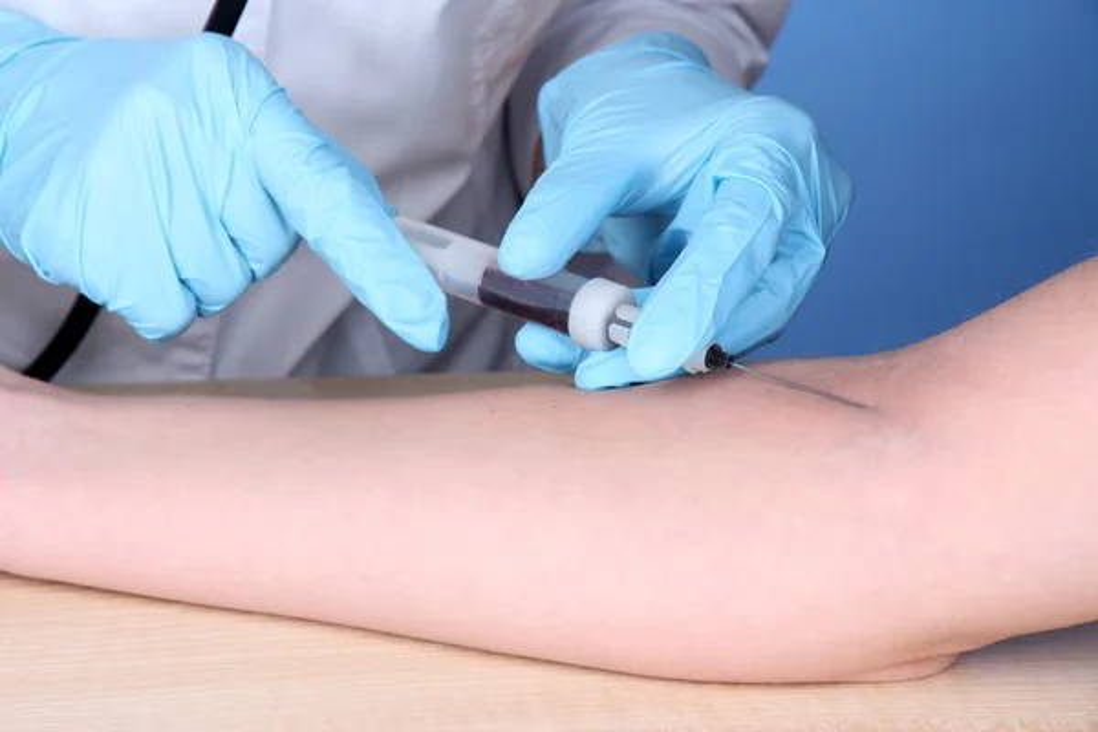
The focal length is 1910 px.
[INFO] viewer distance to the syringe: 51.0 cm
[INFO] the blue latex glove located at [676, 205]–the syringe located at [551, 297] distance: 6.5 cm
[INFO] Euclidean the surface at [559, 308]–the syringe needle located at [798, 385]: 6.7 cm
